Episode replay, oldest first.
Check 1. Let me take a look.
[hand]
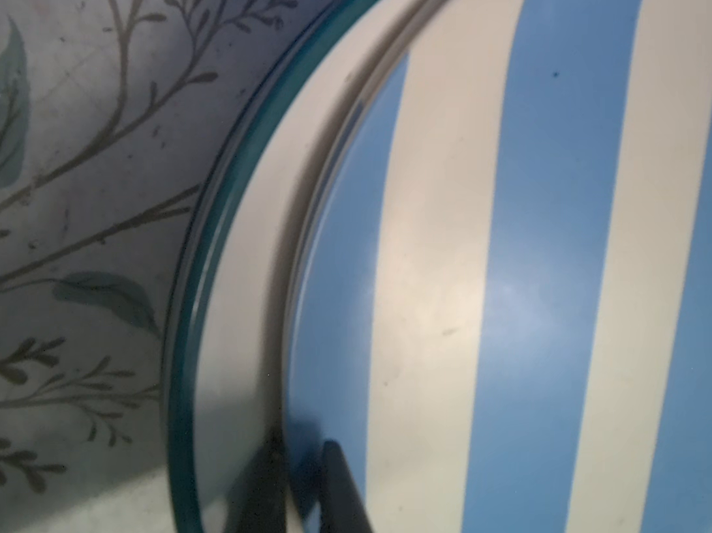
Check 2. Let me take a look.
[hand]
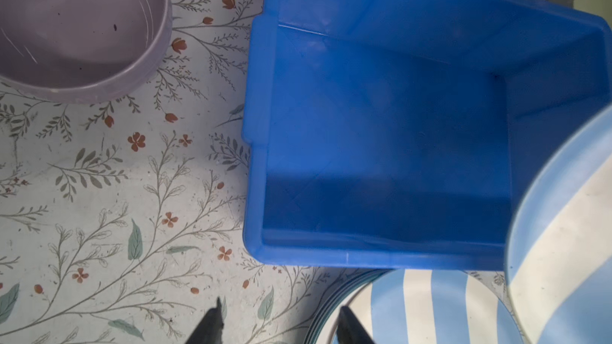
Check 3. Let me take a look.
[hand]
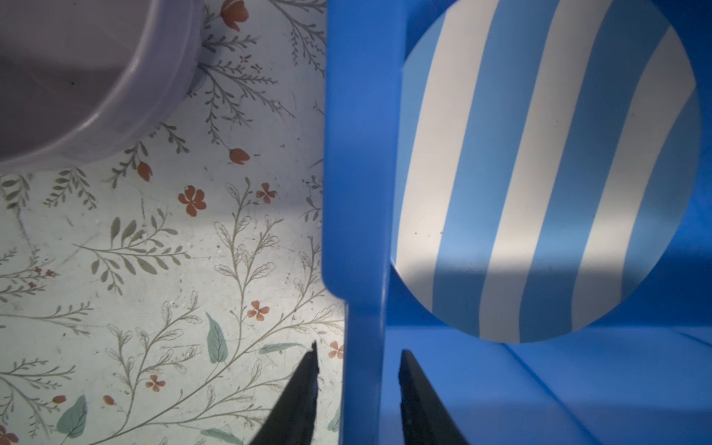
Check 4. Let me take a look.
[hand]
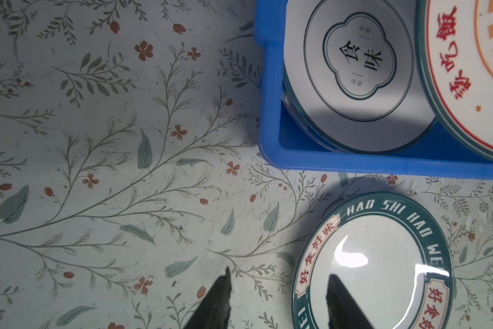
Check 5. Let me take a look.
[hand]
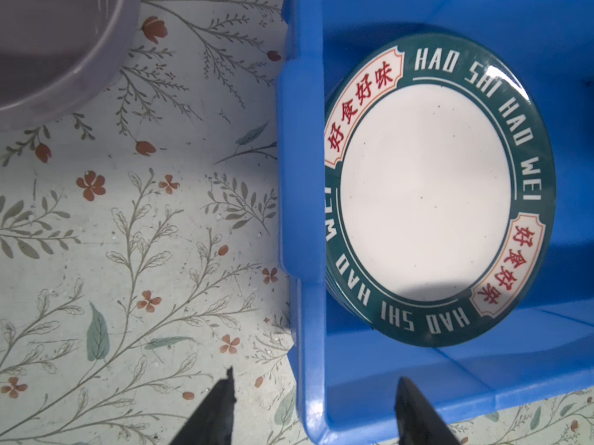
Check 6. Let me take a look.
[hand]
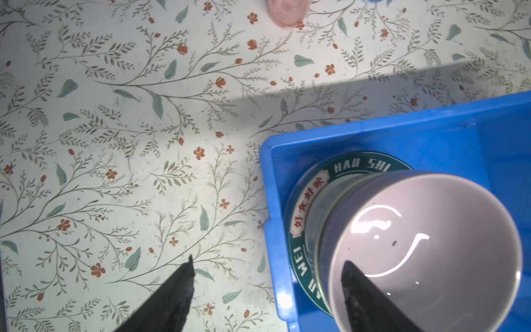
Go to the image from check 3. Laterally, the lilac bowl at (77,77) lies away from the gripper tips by 0.151 m to the left.
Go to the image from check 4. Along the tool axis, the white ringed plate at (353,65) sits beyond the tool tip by 0.192 m.
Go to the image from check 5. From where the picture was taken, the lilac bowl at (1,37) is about 0.176 m away.
